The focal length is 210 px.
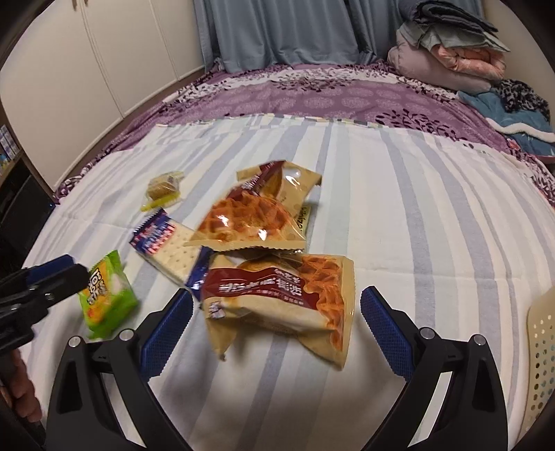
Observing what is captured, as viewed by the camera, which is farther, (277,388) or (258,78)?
(258,78)

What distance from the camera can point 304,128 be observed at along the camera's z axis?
0.334m

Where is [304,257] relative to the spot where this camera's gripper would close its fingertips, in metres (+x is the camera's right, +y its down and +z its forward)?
(0.018, -0.017, 0.016)

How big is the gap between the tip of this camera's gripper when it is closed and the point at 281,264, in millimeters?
15

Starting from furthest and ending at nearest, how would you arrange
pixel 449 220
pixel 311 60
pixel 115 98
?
pixel 311 60
pixel 115 98
pixel 449 220

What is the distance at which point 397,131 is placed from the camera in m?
0.316

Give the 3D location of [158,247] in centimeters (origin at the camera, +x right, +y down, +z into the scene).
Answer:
(-10.6, 1.7, 17.0)

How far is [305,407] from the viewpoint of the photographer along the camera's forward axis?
3.68 inches

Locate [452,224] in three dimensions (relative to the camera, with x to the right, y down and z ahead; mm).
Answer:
(172, -4, 156)

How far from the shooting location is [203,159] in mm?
313

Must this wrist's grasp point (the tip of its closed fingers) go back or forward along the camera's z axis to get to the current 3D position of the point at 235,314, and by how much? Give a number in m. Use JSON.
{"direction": "back", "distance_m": 0.030}

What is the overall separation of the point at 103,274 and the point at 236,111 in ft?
2.038

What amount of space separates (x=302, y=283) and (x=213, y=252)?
0.068 metres

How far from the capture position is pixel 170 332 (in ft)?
0.260

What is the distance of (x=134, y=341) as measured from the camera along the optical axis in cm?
6.0

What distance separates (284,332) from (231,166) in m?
0.223

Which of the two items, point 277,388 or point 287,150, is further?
point 287,150

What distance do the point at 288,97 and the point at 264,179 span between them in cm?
61.8

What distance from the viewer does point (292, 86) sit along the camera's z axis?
2.263 ft

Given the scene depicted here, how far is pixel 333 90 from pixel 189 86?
82.2 centimetres

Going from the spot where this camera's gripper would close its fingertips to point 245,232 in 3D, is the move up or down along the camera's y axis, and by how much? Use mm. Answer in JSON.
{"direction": "up", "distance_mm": 34}

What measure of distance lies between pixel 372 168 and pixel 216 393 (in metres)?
0.267

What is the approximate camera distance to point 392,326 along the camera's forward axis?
74mm

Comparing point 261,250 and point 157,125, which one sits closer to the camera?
point 261,250

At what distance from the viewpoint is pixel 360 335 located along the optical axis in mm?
118

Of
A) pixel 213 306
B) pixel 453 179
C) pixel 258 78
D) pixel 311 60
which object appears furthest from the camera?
pixel 311 60

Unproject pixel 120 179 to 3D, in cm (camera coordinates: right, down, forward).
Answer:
(-31.6, -9.9, 34.1)
